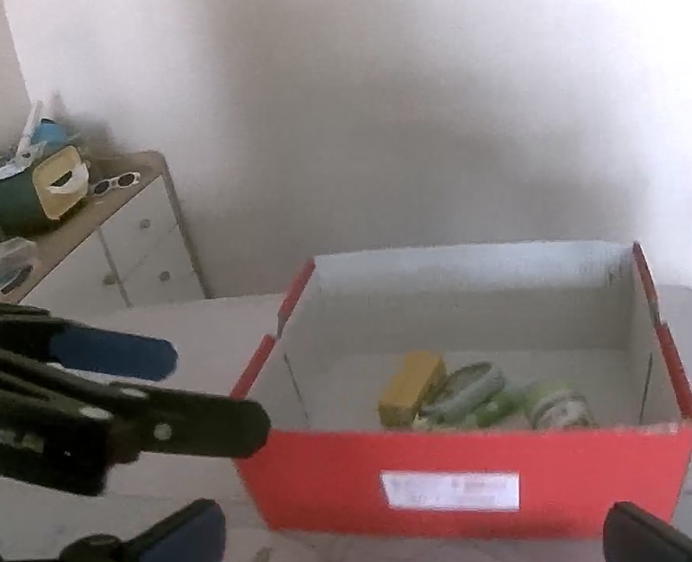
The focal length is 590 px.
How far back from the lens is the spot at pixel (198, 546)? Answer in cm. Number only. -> 11.5
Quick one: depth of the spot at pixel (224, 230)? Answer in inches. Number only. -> 53.7
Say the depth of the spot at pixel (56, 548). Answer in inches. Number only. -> 15.7
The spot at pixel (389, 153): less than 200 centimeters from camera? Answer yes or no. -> yes
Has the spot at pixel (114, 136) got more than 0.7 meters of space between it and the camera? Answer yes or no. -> yes
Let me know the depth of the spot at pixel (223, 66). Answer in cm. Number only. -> 116.1
